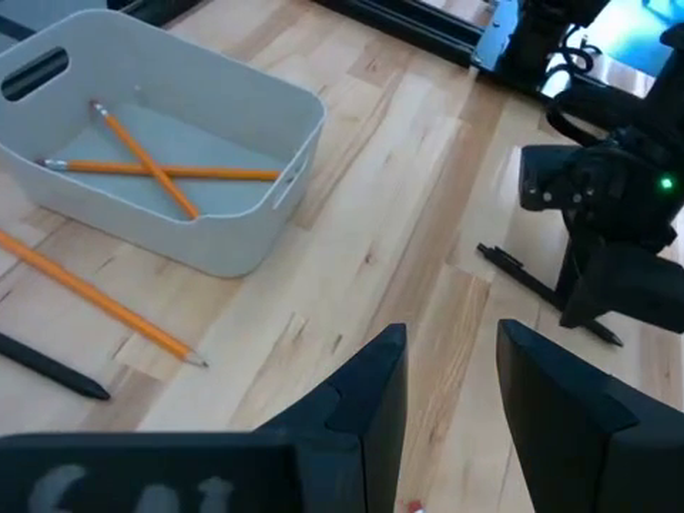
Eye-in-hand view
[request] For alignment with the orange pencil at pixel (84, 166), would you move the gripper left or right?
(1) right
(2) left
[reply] (2)
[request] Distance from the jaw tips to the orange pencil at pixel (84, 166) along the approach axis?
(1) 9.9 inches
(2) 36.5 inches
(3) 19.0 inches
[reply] (1)
